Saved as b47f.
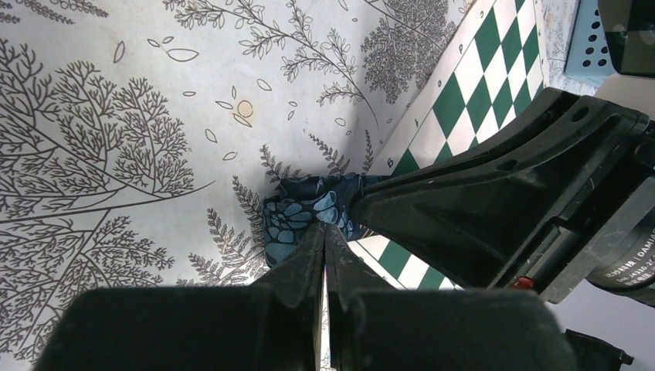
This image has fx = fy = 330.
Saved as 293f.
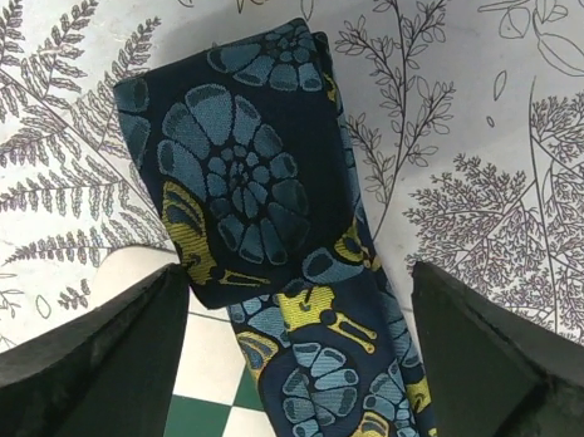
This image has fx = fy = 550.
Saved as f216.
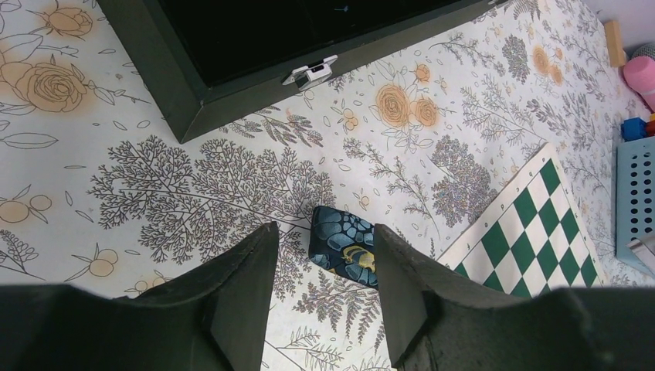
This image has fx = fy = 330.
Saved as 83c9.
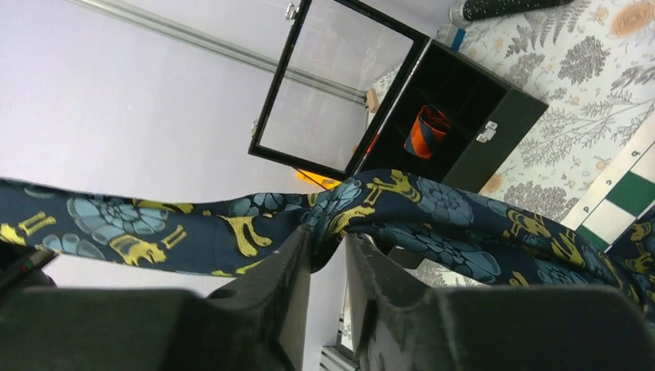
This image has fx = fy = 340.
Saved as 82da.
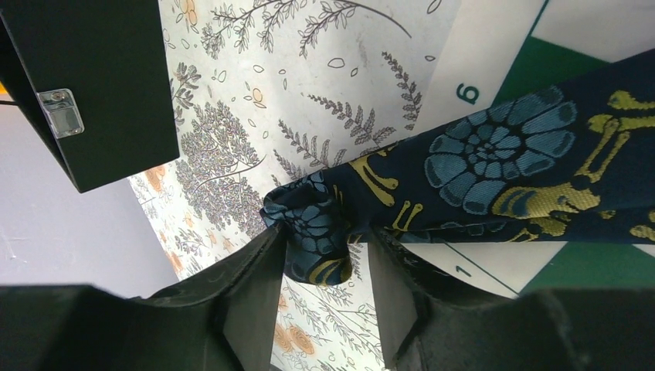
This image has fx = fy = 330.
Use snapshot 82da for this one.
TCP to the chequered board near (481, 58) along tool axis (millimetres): 6
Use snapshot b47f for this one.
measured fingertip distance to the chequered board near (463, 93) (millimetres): 189
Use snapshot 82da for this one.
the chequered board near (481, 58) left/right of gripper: right
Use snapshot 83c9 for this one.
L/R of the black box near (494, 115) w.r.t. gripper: right
